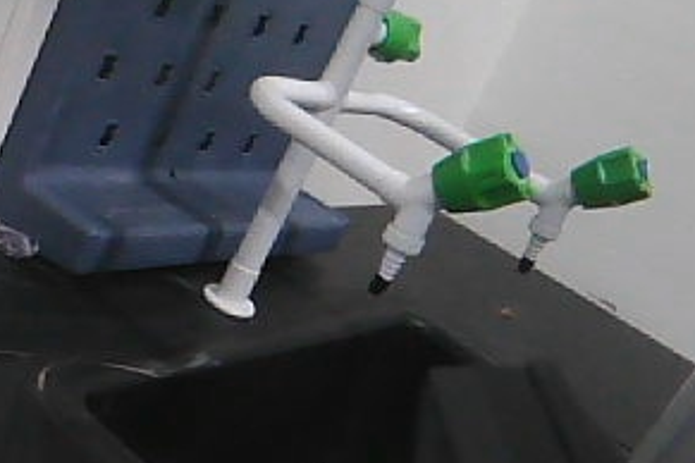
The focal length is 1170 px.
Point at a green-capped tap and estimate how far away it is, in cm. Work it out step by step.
Pixel: (483, 177)
Edges: (435, 193), (526, 162)
Span in the image = √((526 - 435)² + (193 - 162)²) = 96 px
True span ≈ 5.4 cm
Distance from the camera = focal length · true span / span in the image = 1170 · 5.4 / 96 = 65.8 cm
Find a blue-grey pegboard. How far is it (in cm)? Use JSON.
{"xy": [139, 158], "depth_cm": 95.5}
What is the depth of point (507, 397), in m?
0.112
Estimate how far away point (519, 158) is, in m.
0.684
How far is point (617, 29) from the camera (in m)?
1.425
